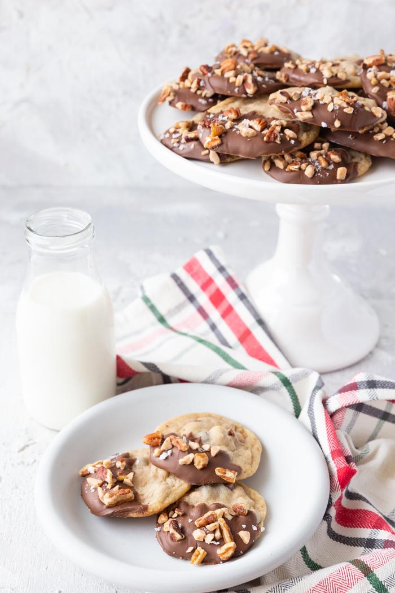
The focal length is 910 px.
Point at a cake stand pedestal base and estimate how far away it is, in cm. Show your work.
Position in the image: (311, 297)
Opposite edges: (276, 206), (338, 369)
Apparent size = sqrt((338 - 276)^2 + (369 - 206)^2) = 174 px
Real size: about 13.0 cm
Depth = focal length * real size / apparent size = 910 * 13.0 / 174 = 68.0 cm
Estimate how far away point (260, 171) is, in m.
0.59
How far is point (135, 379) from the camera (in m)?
0.62
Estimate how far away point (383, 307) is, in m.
0.74
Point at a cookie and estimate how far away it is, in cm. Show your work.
Position in the image: (251, 129)
Opposite edges: (198, 125), (316, 135)
Apparent size = sqrt((316 - 198)^2 + (135 - 125)^2) = 118 px
Real size: about 7.4 cm
Depth = focal length * real size / apparent size = 910 * 7.4 / 118 = 57.1 cm
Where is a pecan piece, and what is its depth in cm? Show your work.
Position in the image: (115, 496)
Opposite edges: (99, 497), (134, 495)
Apparent size = sqrt((134 - 99)^2 + (497 - 495)^2) = 35 px
Real size: about 1.9 cm
Depth = focal length * real size / apparent size = 910 * 1.9 / 35 = 49.4 cm
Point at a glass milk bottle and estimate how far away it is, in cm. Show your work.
Position in the image: (64, 319)
Opposite edges: (61, 208), (66, 423)
Apparent size = sqrt((66 - 61)^2 + (423 - 208)^2) = 215 px
Real size: about 13.3 cm
Depth = focal length * real size / apparent size = 910 * 13.3 / 215 = 56.3 cm
